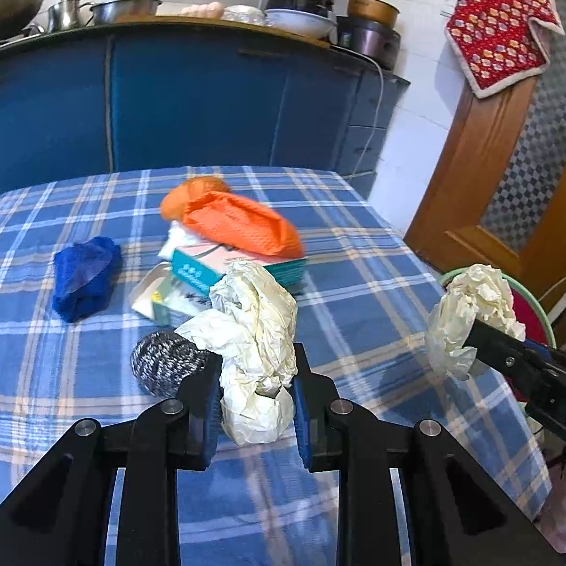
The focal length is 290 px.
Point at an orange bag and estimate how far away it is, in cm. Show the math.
Position in the image: (225, 218)
Opposite edges: (239, 248), (253, 200)
Span in pixels = sqrt((253 - 239)^2 + (248 - 200)^2) = 50 px
Actual span ≈ 3.4 cm
Distance from the camera = focal length * actual span / span in pixels = 290 * 3.4 / 50 = 19.7 cm
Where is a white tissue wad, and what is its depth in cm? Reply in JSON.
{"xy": [249, 327], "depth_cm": 9.7}
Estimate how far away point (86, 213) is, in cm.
29.5
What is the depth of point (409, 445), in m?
0.063
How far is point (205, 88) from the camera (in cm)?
54.2
